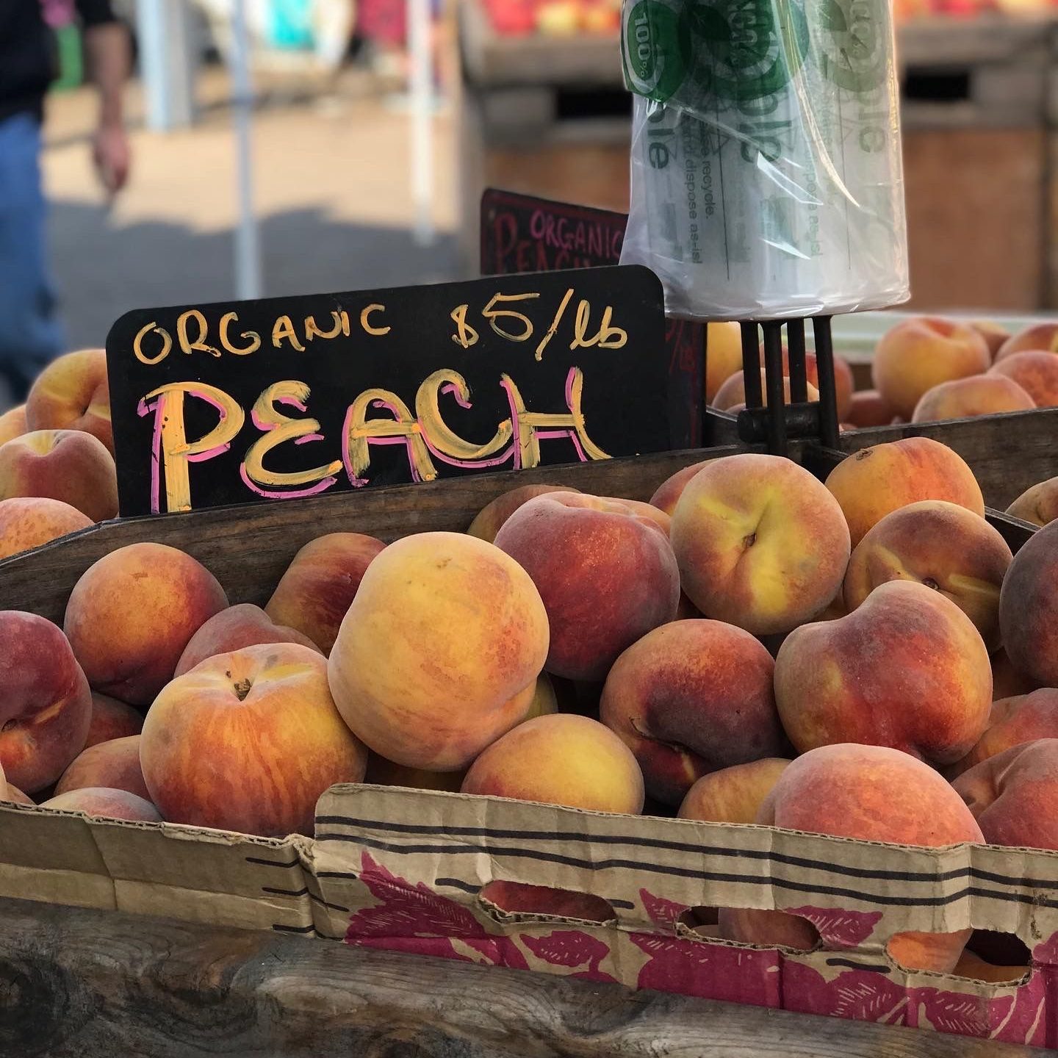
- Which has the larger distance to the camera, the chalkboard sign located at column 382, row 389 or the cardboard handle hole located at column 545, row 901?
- The chalkboard sign
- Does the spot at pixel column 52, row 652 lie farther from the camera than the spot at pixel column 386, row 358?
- No
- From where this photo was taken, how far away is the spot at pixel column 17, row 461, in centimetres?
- 98 centimeters
